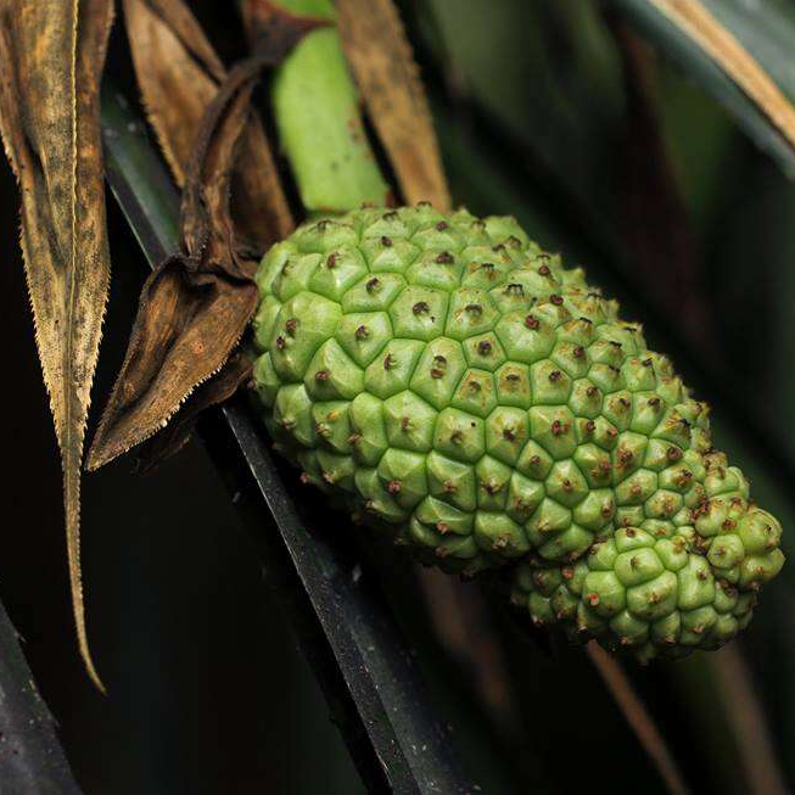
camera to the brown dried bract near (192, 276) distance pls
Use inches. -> Around 11.6 inches
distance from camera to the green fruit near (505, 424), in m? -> Around 0.283 metres
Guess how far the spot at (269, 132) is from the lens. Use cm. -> Around 33.2 centimetres
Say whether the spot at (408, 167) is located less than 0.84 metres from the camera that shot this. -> Yes
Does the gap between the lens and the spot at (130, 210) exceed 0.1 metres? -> Yes
